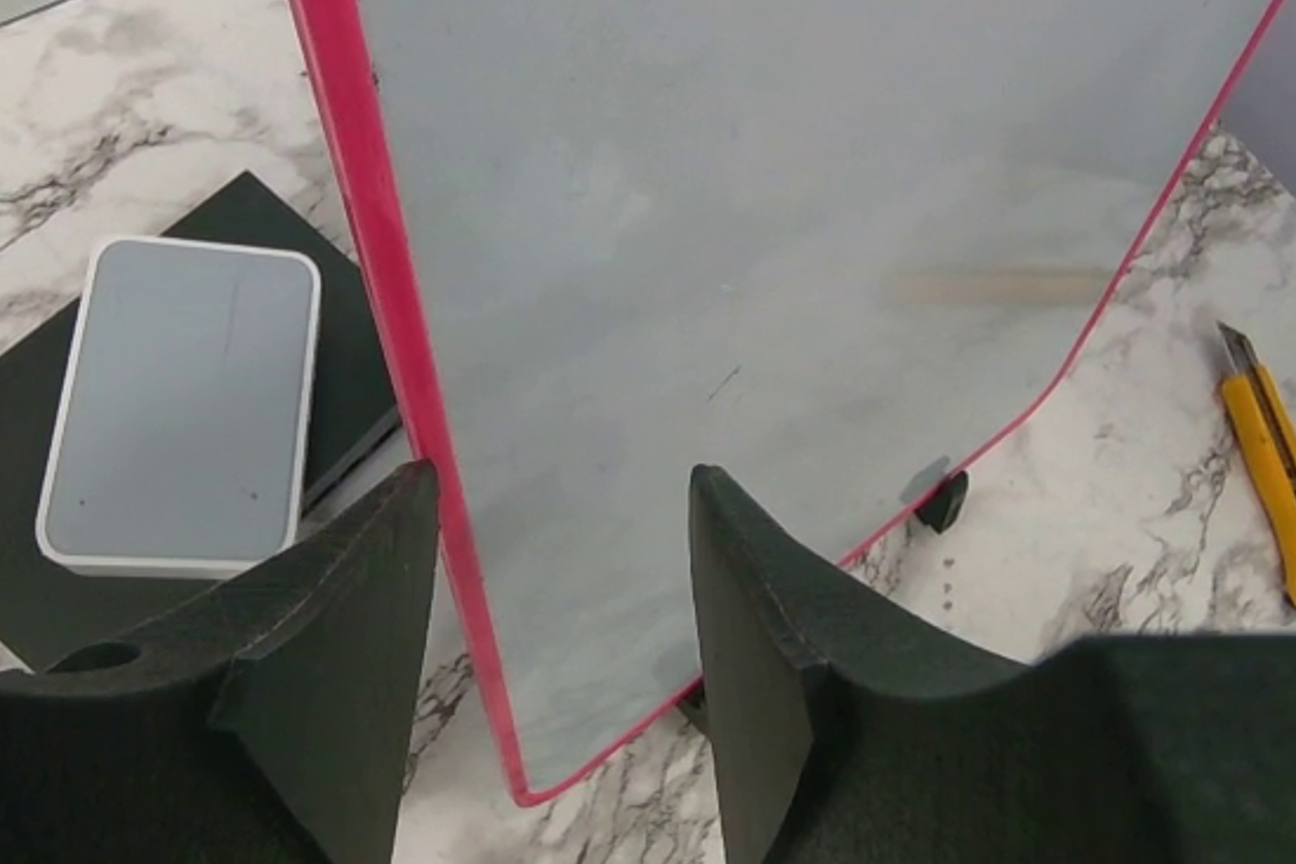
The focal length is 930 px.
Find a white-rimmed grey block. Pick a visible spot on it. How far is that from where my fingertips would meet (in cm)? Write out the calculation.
Where the fingertips would meet: at (562, 486), depth ≈ 14.9 cm
White-rimmed grey block: at (187, 399), depth ≈ 27.6 cm
Forward = object depth - fingertip depth = 27.6 - 14.9 = 12.7 cm
Right of the fingertips ≈ -11.8 cm
Down from the fingertips ≈ -1.0 cm
Total distance = √(forward² + right² + down²) = √(12.7² + (-11.8)² + (-1.0)²) = 17.4 cm
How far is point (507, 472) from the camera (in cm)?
16.0
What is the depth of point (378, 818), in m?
0.110
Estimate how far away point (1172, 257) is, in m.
0.519
